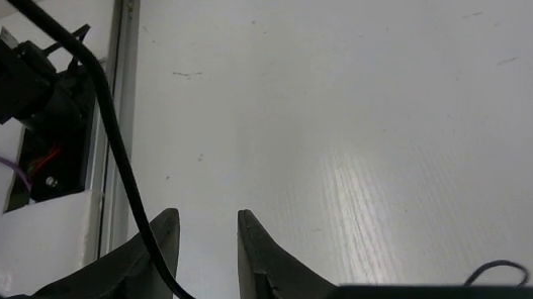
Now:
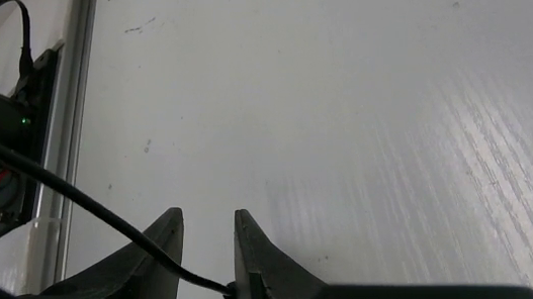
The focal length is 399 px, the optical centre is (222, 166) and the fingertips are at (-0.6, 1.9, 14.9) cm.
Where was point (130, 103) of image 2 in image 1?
[183, 125]
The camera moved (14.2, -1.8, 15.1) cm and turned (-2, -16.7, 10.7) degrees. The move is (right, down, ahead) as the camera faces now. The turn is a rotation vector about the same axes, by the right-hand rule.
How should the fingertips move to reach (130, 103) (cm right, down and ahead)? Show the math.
Same point in image 1: (183, 125)
Lens distortion: small
Without the rotation = (183, 125) rotated by (2, 16.7, -10.7) degrees = (291, 107)
Shift in x = 291 - 130 = 161 px
Pixels from centre = 291 - 222 = 69 px
Depth = (focal length * move right - pixels from centre * move ahead) / shift = (399 * 14.2 - 69 * 15.1) / 161 = (5665.8 - 1041.9) / 161 = 4623.9 / 161 = 28.7 cm
Right of the camera = (x - centre x) * depth / focal length = (130 - 222) * 28.7 / 399 = -6.6 cm
Down from the camera = (y - centre y) * depth / focal length = (103 - 166) * 28.7 / 399 = -4.5 cm
From the fingertips = (right, down, depth) - fingertips = (-6.6, -4.5, 28.7) - (-0.6, 1.9, 14.9) = (-6.0, -6.4, 13.8) cm
Would closing now pinch that exact spot? no
